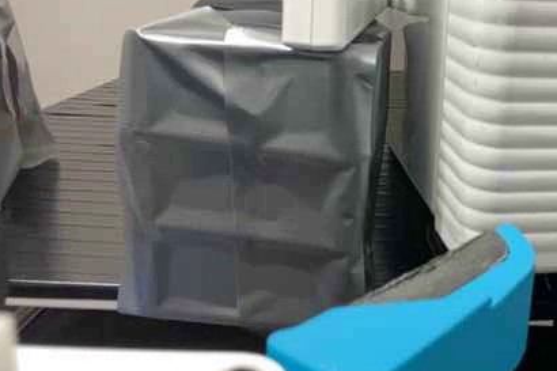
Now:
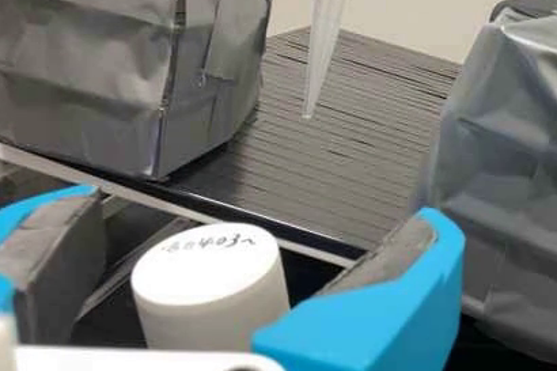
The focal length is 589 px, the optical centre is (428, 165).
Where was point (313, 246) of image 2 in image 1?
[74, 298]
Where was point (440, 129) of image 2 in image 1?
[121, 148]
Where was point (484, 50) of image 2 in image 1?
[130, 58]
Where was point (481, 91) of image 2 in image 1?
[143, 99]
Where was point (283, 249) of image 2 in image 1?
[46, 309]
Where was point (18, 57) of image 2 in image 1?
out of view
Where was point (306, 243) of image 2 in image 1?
[67, 297]
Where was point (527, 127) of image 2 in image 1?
[203, 123]
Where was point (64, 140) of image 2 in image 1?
out of view
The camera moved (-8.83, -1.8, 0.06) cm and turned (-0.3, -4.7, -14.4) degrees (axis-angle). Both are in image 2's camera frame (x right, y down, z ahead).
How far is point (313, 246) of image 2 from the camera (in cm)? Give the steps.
Same point in image 1: (74, 298)
Lens distortion: too large to triangulate
Estimated depth ≈ 27.3 cm
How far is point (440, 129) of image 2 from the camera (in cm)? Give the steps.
Same point in image 1: (121, 148)
Lens distortion: small
Corrected for the turn = (121, 148) rotated by (0.3, 4.7, 14.4) degrees = (193, 78)
Shift in x = 193 - 440 = -247 px
Pixels from centre = 193 - 428 = -235 px
Depth = (focal length · move right - pixels from centre · move ahead) / shift = (589 · (-8.83) - (-235) · 0.06) / (-247) = (-5200.87 - (-14.1)) / (-247) = -5186.77 / (-247) = 21.0 cm
